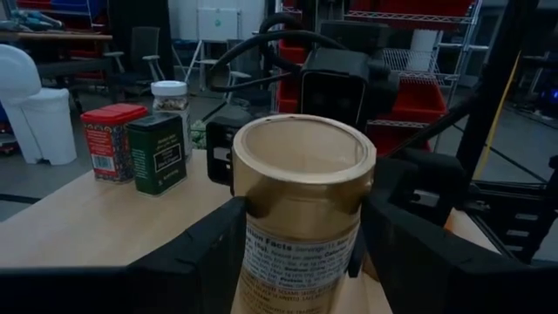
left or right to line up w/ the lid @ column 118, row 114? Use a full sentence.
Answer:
Relative to the end effector, the lid @ column 118, row 114 falls on the left.
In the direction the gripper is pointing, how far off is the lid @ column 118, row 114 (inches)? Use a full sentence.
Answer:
In the pointing direction, the distance still to close between the jaws and the lid @ column 118, row 114 is 8.6 inches.
